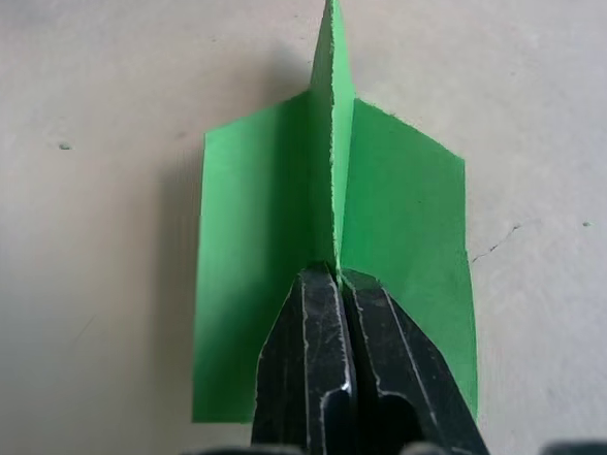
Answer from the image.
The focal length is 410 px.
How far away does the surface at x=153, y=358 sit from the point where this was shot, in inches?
I'd estimate 4.1in.
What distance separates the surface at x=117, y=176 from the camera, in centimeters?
It's about 13.7cm away.
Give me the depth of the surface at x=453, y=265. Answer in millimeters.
116mm from the camera.
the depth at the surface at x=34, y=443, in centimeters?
Depth: 9.7cm.
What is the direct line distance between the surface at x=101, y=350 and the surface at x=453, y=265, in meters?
That's roughly 0.101m.
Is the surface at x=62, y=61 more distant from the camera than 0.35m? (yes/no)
No.
